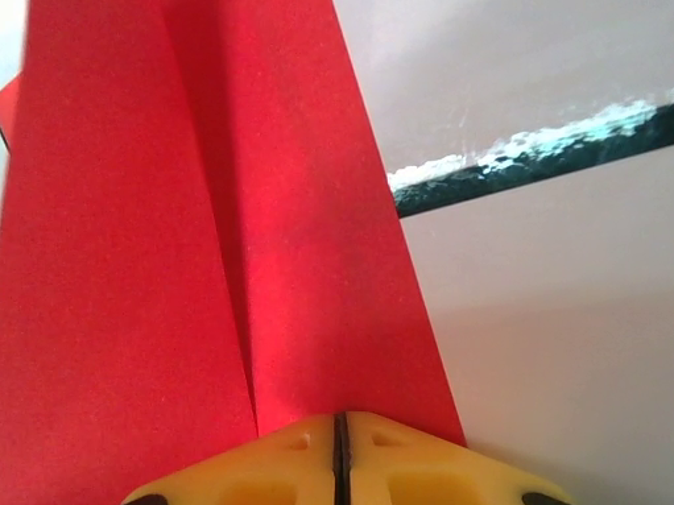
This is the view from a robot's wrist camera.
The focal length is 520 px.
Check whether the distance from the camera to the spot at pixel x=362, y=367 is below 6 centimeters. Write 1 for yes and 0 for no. 0
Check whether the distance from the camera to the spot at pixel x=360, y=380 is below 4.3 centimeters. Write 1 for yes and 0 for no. 0
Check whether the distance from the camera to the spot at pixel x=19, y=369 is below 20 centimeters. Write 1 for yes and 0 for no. 1
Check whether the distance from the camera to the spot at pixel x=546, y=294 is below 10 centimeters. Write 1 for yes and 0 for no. 1
